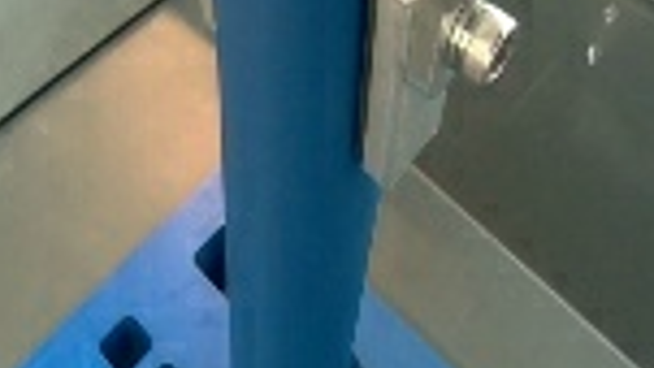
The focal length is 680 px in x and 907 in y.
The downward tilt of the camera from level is 49 degrees.
